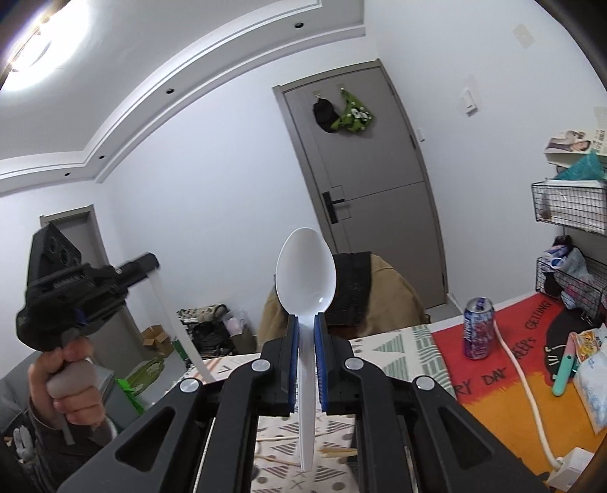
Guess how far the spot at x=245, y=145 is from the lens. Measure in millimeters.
1625 mm
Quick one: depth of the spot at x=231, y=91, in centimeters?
151 cm
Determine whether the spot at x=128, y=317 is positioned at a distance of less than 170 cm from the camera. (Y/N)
N
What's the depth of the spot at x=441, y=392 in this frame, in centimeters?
6 cm
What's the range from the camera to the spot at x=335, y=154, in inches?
61 in
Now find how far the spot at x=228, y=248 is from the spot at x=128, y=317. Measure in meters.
1.67 m
